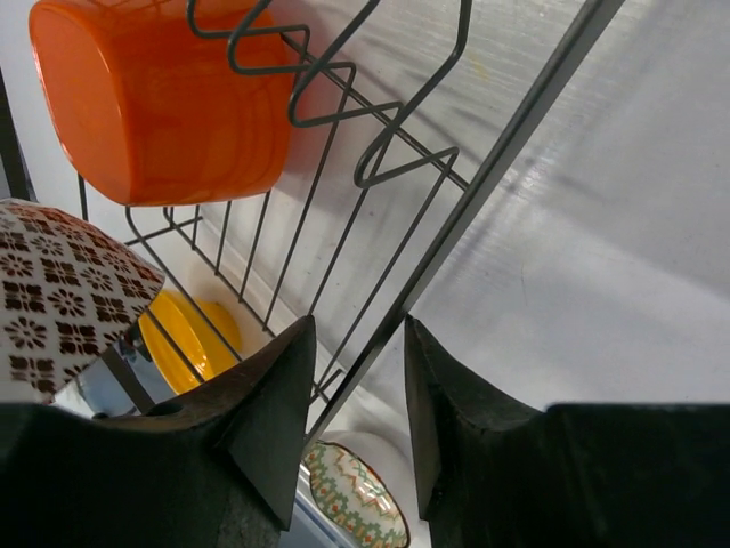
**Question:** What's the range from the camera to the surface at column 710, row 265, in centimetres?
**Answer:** 15.5 centimetres, roughly.

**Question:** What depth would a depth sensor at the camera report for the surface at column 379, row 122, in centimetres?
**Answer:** Depth: 22.0 centimetres.

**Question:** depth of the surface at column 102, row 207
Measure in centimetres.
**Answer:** About 51.6 centimetres from the camera.

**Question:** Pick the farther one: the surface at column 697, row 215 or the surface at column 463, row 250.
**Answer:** Probably the surface at column 463, row 250.

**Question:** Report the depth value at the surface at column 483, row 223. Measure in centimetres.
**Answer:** Roughly 20.6 centimetres.

